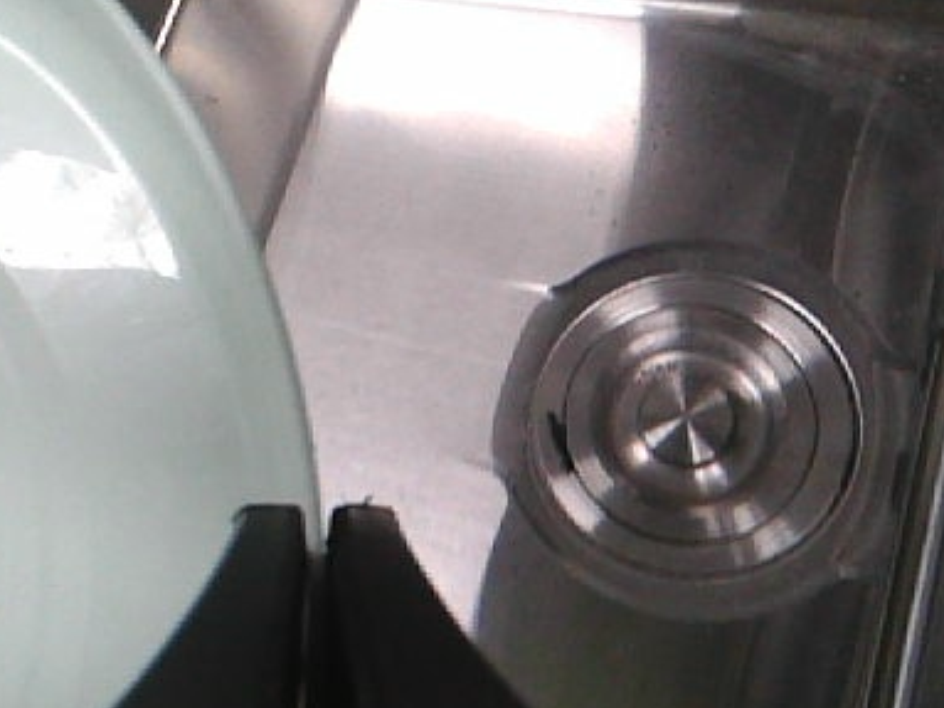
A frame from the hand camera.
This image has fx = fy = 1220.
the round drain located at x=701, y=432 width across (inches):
4.8
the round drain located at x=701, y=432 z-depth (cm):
44.5
